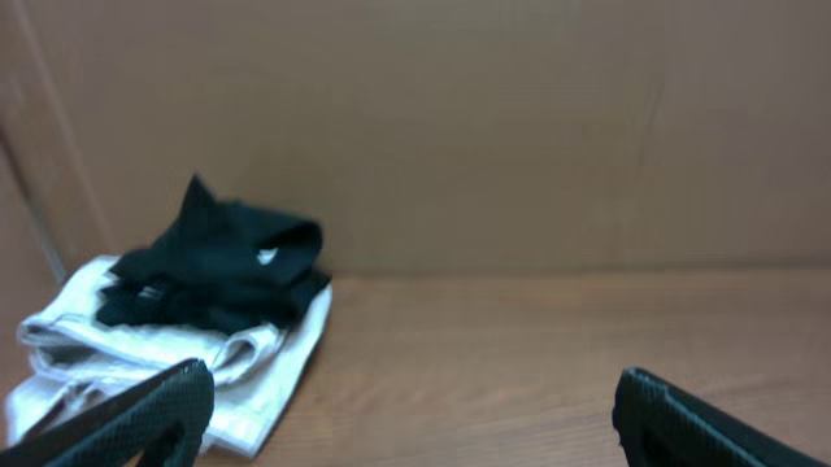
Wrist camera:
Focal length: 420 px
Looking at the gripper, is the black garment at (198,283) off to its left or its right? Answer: Left, as far as I can tell.
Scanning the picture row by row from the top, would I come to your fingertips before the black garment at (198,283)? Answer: No.
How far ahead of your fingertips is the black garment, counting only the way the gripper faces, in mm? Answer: That'd be 285 millimeters.
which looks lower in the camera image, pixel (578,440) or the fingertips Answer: Pixel (578,440) is lower in the camera image.
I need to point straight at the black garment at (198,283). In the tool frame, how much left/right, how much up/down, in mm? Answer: Move the gripper 219 millimeters left and 157 millimeters down.
